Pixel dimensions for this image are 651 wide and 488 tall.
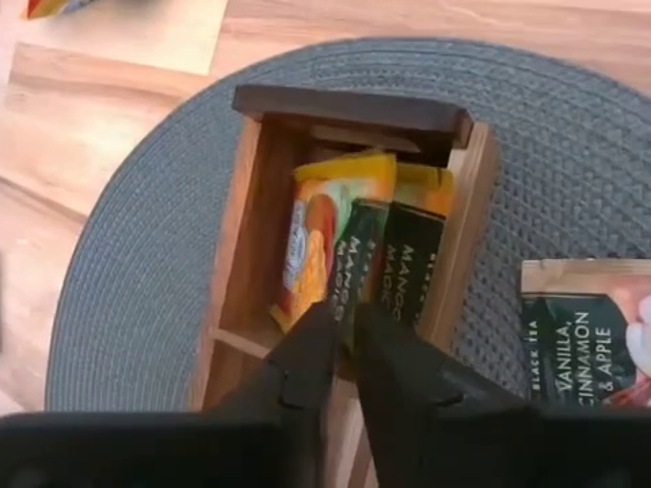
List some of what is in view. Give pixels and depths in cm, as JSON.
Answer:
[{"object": "orange tea bag", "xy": [327, 232], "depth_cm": 13.3}, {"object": "wooden tray", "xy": [246, 204], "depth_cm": 15.1}, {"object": "dark green tea bag", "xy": [357, 265], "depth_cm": 12.0}, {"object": "vanilla-apple bag", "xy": [625, 332], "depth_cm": 14.0}]

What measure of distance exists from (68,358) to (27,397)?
0.053 m

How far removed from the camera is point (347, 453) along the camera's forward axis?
0.570 feet

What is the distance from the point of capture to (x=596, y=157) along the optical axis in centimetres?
15.1

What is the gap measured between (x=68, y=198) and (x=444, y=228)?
0.791 feet

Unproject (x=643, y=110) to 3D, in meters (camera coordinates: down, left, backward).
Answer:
(-0.043, -0.102, -0.146)

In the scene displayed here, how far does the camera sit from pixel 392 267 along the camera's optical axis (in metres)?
0.122

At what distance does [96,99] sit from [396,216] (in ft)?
0.722

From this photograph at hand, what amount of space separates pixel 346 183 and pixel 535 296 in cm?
7.8

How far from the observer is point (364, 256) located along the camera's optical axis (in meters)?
0.120

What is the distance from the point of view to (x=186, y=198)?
221 millimetres

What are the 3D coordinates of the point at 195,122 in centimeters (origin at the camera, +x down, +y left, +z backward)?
(-6.2, 6.6, -22.0)

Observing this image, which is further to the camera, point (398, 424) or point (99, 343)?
point (99, 343)

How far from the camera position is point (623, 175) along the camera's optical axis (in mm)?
147

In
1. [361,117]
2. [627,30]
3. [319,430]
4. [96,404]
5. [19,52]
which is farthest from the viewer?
[19,52]

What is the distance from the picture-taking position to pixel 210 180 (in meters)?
0.215

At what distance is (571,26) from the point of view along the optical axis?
15.6cm

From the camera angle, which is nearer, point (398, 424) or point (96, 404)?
point (398, 424)
